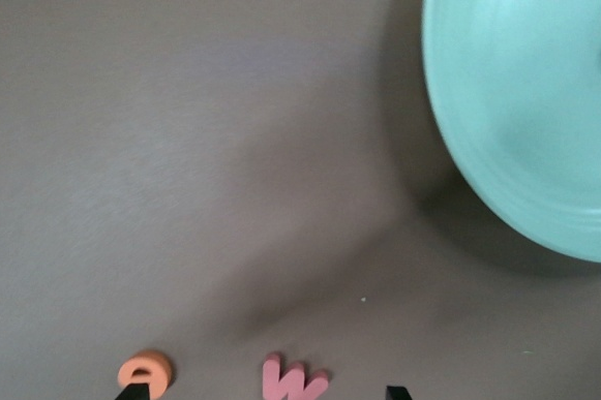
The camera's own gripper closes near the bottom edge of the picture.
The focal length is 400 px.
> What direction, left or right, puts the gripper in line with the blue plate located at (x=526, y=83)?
Right
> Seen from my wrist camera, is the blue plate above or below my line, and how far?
Up 132 mm
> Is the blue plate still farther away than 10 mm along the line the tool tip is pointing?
Yes
